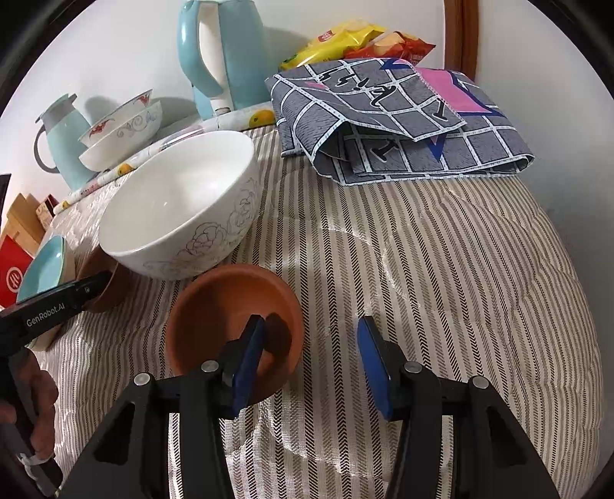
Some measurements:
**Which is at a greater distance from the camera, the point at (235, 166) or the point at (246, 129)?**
point at (246, 129)

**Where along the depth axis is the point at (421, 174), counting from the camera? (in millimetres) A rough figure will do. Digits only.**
181

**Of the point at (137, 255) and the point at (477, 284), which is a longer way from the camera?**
point at (477, 284)

